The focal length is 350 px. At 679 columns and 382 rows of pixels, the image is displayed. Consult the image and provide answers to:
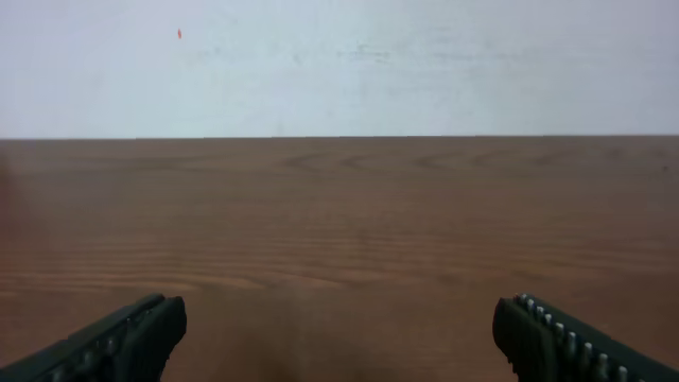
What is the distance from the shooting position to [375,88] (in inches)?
22.53

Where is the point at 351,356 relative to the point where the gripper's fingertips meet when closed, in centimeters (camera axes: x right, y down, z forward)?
(0.8, 9.0, 16.4)

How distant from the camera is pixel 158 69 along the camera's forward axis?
1.768 ft

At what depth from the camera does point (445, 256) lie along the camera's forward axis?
355 millimetres

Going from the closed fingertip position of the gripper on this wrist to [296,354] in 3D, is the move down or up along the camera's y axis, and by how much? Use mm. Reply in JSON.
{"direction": "down", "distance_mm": 90}

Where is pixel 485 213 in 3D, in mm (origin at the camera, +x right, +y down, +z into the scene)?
(175, 27, 421)

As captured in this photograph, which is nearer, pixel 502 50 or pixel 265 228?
pixel 265 228

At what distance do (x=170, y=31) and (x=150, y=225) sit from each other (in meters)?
0.307

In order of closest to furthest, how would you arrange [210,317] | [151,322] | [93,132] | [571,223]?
[151,322], [210,317], [571,223], [93,132]

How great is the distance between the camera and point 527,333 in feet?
0.283

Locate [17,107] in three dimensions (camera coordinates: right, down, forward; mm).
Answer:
(-531, -137, 558)

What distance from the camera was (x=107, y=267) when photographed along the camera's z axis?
0.331 m

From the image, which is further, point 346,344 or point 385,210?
point 385,210

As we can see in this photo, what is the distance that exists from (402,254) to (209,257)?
0.197m

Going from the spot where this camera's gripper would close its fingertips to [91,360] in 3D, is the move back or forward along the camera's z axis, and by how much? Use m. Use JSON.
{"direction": "back", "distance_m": 0.030}

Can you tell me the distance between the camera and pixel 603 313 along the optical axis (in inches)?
11.69

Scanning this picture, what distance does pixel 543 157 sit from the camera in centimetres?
55.8

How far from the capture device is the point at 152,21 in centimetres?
50.4

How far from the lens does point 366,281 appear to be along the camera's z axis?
323 millimetres

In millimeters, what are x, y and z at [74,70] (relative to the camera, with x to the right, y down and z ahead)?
(-419, -189, 533)

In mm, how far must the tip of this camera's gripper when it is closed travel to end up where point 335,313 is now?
209

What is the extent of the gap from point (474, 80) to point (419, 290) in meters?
0.405

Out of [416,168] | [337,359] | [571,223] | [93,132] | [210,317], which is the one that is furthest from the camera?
[93,132]

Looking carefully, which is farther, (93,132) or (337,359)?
(93,132)

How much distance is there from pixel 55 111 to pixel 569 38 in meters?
0.845

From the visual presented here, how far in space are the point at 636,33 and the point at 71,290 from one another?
32.51 inches

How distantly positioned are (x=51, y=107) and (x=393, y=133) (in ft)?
1.880
